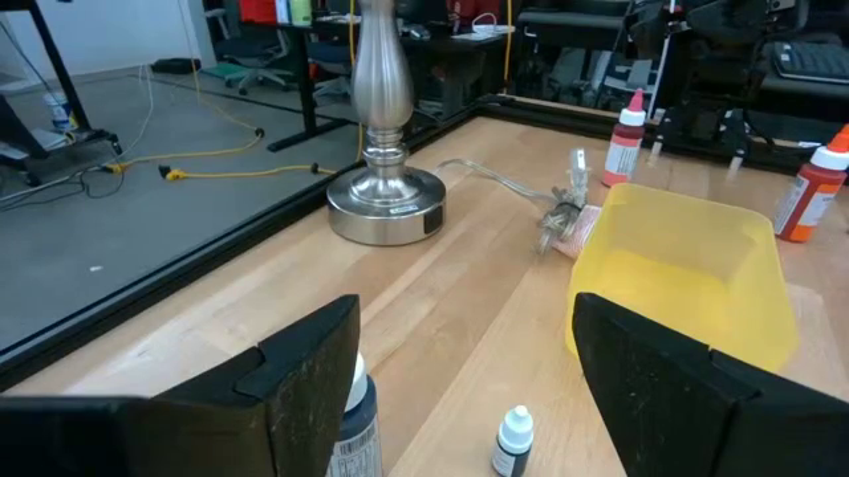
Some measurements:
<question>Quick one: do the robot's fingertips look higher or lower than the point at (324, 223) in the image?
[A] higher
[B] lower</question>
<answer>[B] lower</answer>
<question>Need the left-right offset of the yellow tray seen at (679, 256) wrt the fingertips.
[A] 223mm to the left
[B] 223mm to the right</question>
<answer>[B] 223mm to the right</answer>
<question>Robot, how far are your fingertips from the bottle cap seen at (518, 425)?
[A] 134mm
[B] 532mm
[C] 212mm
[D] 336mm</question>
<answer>[A] 134mm</answer>
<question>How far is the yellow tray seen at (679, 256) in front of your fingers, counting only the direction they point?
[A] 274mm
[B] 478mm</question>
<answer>[A] 274mm</answer>
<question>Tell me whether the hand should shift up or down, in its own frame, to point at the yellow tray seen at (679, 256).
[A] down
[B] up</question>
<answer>[A] down</answer>
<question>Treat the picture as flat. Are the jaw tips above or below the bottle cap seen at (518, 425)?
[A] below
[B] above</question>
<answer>[B] above</answer>
